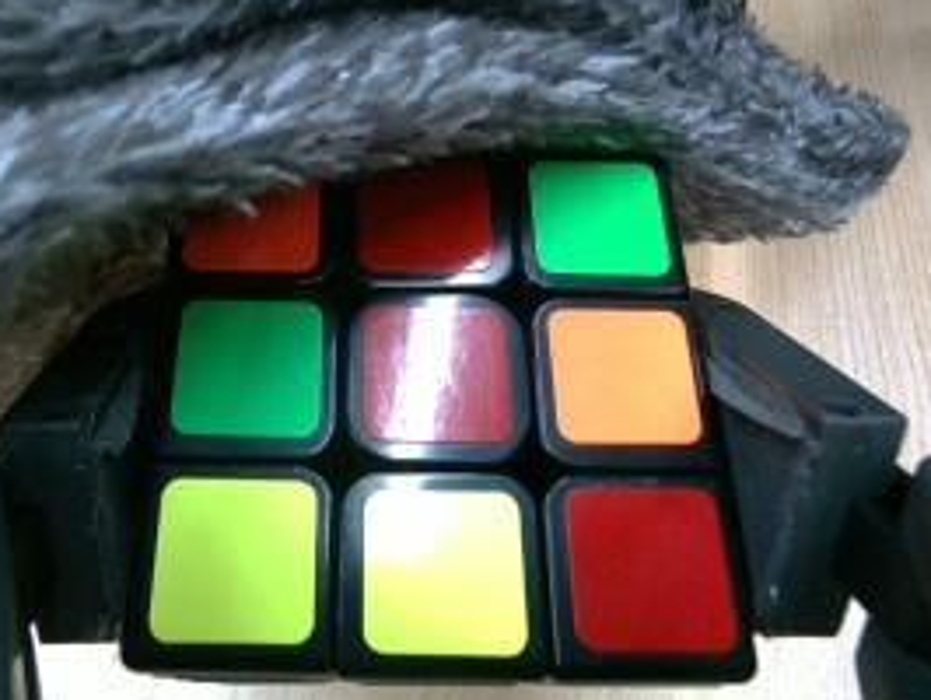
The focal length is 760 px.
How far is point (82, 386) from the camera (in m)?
0.077
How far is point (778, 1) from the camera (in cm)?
26.8
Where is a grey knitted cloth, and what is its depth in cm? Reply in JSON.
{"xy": [344, 40], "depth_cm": 8.2}
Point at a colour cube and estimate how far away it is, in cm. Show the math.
Pixel: (432, 481)
Edge pixels: (148, 418), (712, 418)
Apparent span = 712 - 148 = 564 px
Physical span ~ 6.0 cm
Depth = focal length * physical span / apparent span = 760 * 6.0 / 564 = 8.1 cm
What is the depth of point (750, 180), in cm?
10.3
